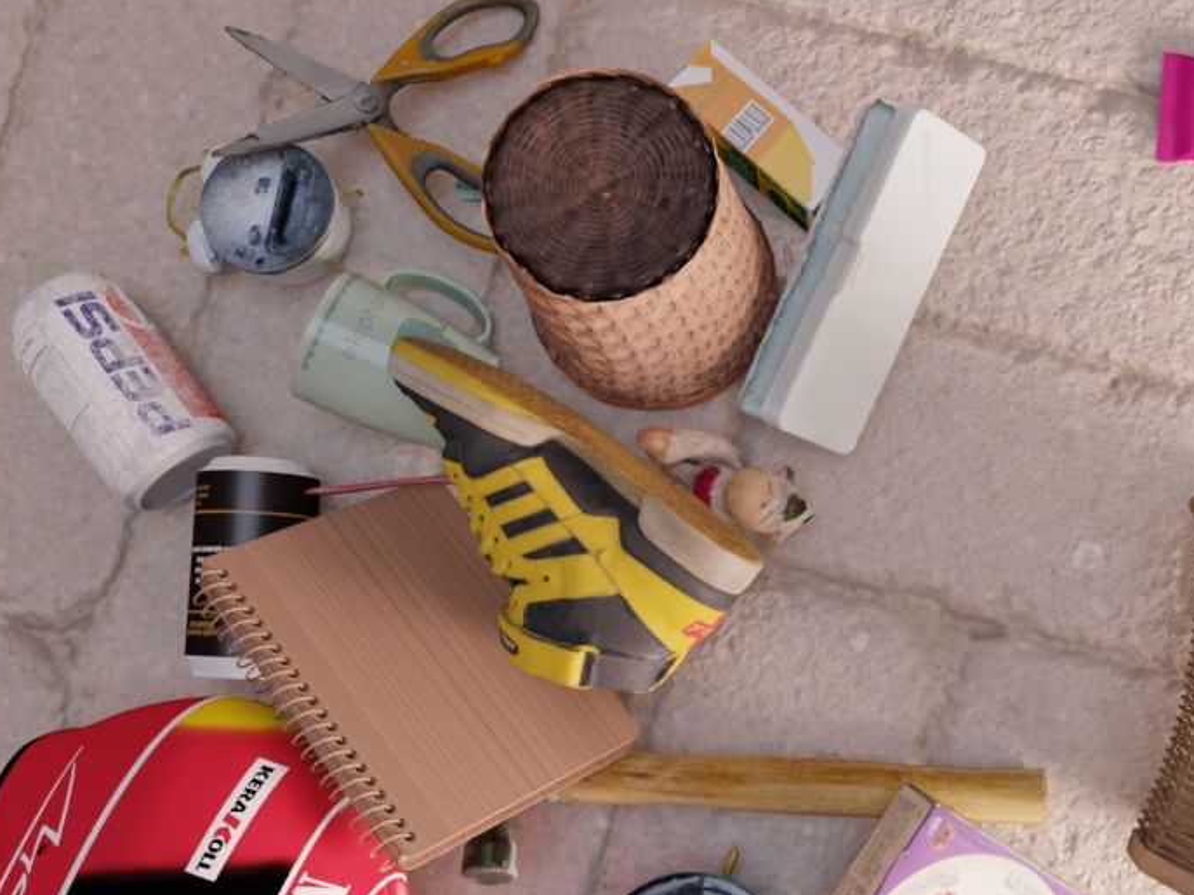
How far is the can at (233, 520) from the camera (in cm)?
94.7
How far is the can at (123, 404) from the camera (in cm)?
96.0
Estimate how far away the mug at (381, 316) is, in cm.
95.6
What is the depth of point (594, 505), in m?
0.836
